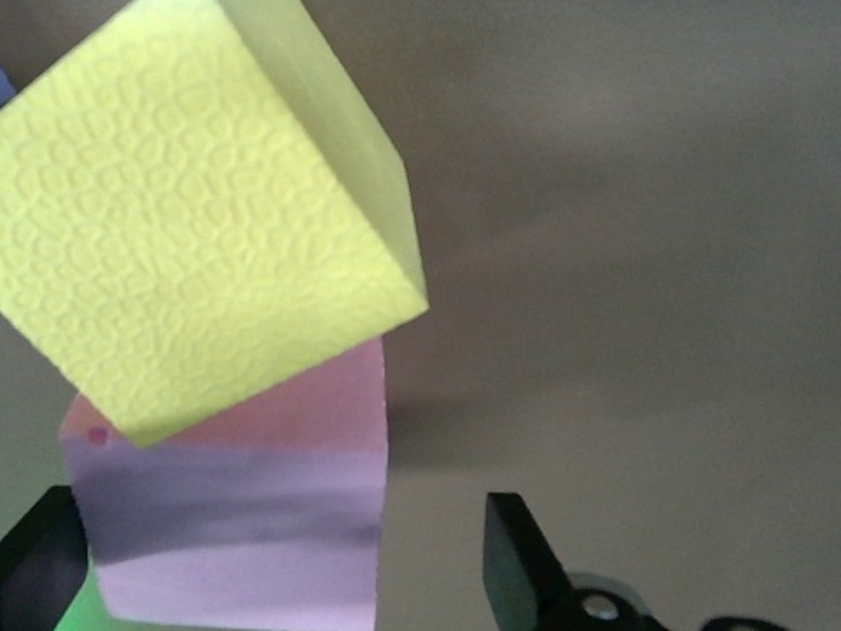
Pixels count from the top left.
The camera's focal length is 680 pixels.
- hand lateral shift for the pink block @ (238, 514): left by 0.8cm
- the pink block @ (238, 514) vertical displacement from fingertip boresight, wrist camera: up by 1.6cm
